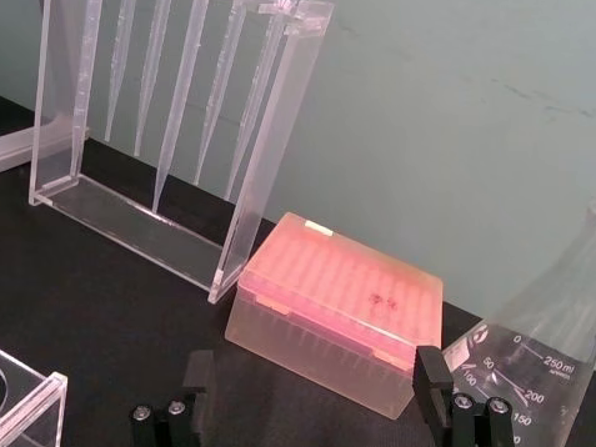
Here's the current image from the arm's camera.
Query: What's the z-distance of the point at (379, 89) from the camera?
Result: 639mm, roughly.
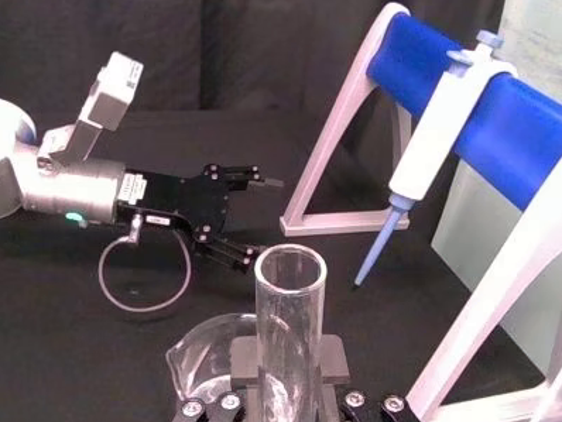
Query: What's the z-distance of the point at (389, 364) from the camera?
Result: 535mm, roughly.
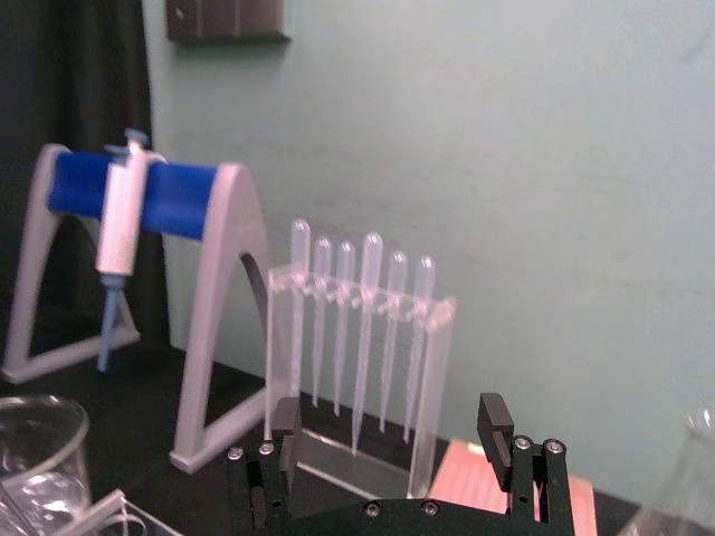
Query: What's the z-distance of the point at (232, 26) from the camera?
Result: 765mm, roughly.
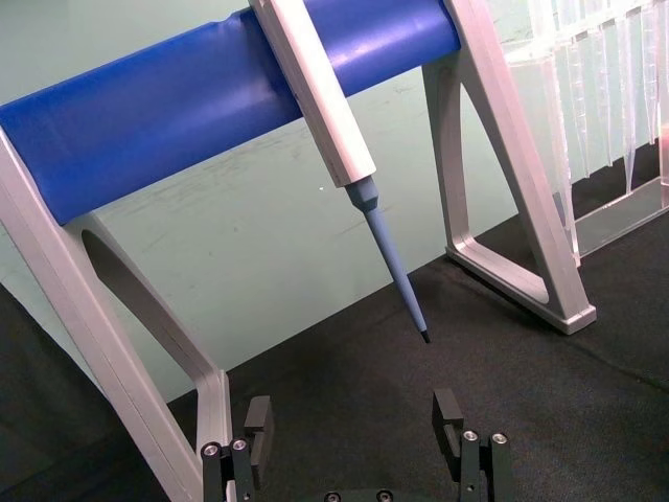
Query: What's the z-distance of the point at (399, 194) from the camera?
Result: 745mm, roughly.
